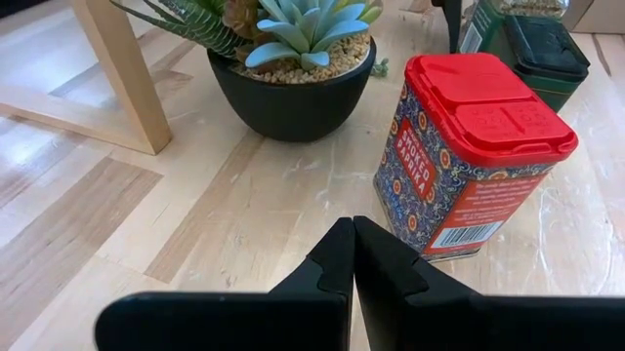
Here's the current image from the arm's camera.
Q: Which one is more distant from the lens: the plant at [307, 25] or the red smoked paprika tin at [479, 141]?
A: the plant
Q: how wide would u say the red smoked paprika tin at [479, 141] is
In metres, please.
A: 0.087 metres
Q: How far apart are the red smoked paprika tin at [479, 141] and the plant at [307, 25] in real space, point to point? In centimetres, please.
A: 8.6 centimetres
